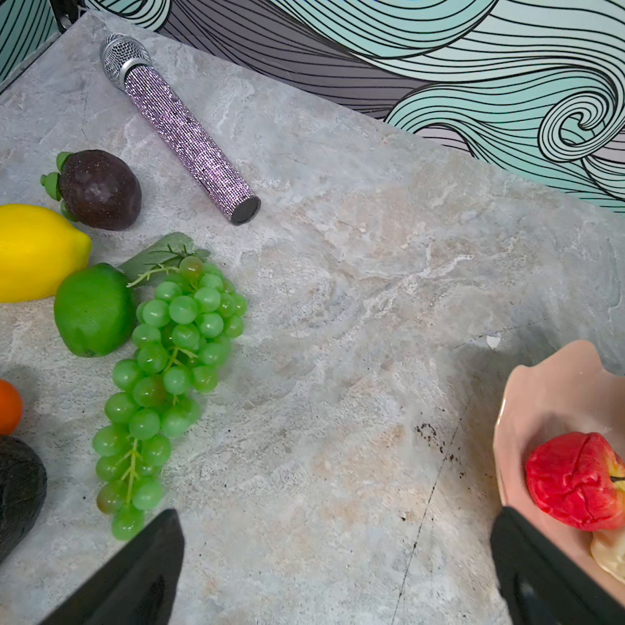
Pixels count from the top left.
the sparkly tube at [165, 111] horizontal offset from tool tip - Left 16.8 cm.
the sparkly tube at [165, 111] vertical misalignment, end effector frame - Up 10.6 cm.
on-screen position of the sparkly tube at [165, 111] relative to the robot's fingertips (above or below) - Above.
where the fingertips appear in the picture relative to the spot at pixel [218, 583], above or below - Above.
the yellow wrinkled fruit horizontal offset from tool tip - Left 21.6 cm.
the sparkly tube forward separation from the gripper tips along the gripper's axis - 34.5 cm.
